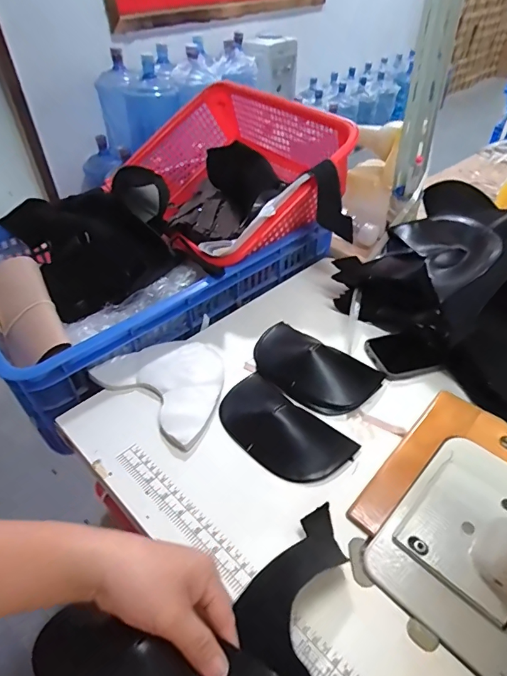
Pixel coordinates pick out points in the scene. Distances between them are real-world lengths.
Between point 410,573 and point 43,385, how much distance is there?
434 mm

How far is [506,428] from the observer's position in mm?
450

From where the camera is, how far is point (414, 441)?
45.4 centimetres

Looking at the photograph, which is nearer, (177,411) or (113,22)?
(177,411)

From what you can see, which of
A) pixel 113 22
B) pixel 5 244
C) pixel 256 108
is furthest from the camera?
pixel 113 22

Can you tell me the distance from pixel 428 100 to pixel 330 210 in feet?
0.614

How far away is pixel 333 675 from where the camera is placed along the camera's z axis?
1.052 ft

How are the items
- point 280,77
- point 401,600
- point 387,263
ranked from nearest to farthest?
1. point 401,600
2. point 387,263
3. point 280,77

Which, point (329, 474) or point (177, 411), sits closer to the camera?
point (329, 474)

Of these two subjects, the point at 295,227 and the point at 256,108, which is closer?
the point at 295,227

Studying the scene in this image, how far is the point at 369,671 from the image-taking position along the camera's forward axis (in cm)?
32.2

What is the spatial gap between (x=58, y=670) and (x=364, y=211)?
778 mm

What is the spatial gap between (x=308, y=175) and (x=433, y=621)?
55.2 cm

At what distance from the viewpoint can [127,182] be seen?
656 mm

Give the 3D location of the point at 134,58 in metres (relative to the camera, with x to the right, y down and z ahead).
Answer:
(-0.531, -1.248, 1.900)

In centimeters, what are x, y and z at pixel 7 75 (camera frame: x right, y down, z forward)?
(-107.2, -114.6, 185.8)

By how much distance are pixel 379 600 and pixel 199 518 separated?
17.4 cm

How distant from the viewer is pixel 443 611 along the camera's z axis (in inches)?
13.66

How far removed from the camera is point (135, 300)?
0.607 meters

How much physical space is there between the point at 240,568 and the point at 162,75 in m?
2.252

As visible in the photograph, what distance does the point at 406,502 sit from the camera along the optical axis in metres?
0.411

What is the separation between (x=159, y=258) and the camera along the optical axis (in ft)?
2.082

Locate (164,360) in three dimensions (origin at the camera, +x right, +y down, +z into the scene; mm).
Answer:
(-118, 29, 560)
